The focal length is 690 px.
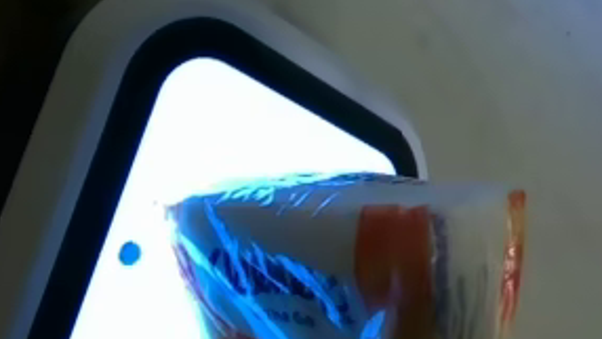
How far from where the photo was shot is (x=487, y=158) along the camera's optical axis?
193 mm

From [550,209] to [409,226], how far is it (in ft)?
0.444

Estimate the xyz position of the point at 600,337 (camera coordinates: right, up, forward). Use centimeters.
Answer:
(11.6, -6.5, 24.6)

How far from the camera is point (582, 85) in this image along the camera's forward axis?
0.529ft

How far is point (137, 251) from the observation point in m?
0.111

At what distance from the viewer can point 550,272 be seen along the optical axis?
0.738 ft

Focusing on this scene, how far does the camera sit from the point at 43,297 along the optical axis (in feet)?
0.333

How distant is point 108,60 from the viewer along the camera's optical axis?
10.8cm

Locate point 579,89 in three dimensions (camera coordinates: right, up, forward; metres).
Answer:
(0.069, 0.020, 0.163)

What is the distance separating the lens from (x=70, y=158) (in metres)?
0.105

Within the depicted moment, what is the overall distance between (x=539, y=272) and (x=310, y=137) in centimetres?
13.1

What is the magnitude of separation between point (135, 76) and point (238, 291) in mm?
38

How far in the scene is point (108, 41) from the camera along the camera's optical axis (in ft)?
0.356

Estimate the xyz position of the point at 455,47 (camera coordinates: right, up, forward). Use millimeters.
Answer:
(38, 30, 167)

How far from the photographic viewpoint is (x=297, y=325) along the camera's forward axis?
0.295 feet

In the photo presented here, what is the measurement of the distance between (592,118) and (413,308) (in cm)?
11.2
